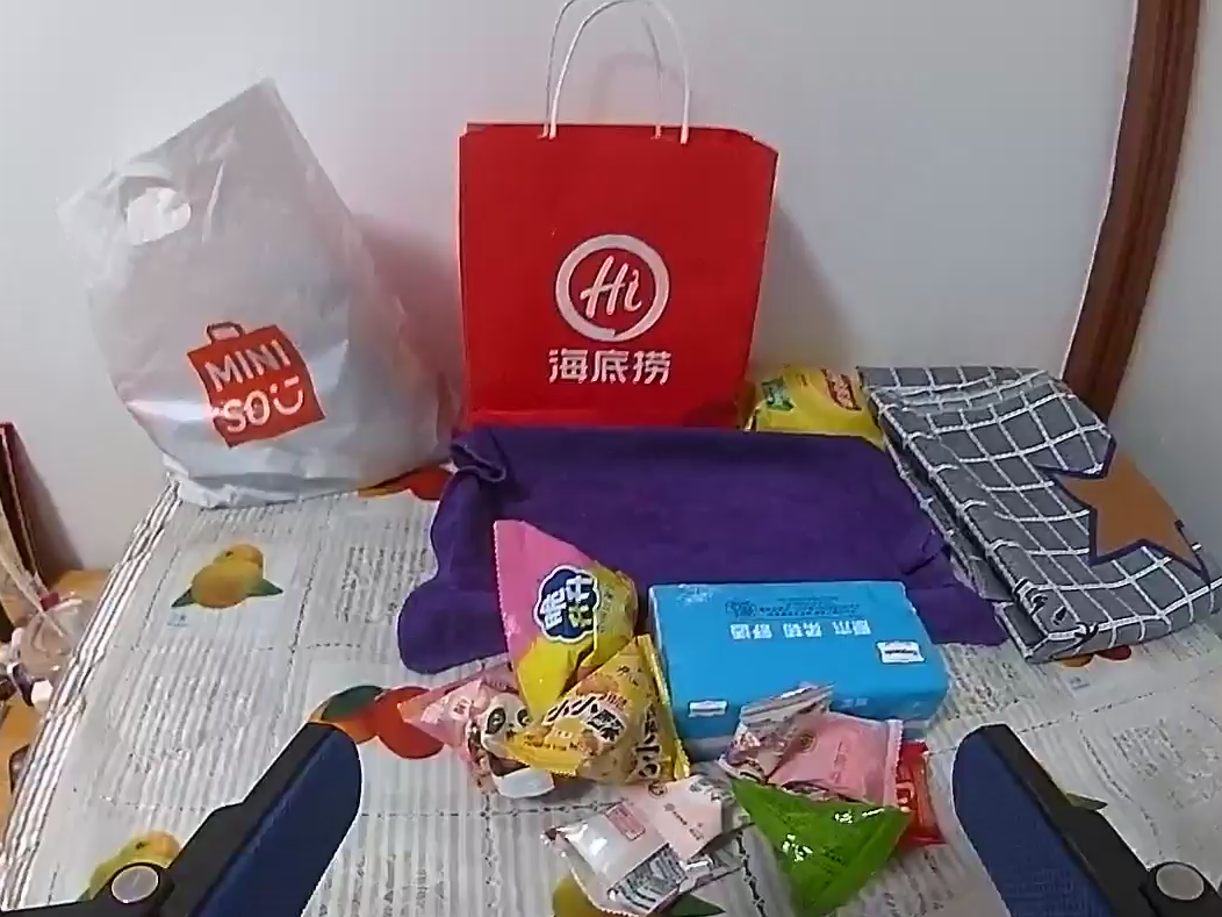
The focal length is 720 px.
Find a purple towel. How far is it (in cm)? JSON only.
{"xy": [661, 502], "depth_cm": 55.5}
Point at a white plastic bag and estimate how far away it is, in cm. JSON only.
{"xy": [249, 324], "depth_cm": 41.8}
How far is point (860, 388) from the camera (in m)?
0.666
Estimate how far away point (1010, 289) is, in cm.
69.6
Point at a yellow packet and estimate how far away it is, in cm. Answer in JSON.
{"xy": [610, 728], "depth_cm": 28.6}
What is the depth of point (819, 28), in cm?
51.1
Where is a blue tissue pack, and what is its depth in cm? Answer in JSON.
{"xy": [732, 644], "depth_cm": 36.2}
